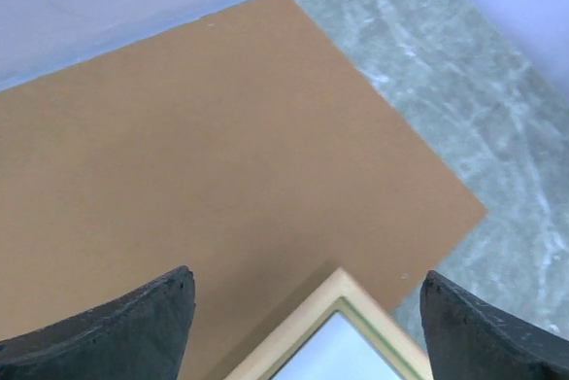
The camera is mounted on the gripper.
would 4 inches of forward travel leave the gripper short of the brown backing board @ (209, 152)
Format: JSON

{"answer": true}

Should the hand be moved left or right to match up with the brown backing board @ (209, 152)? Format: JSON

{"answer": "left"}

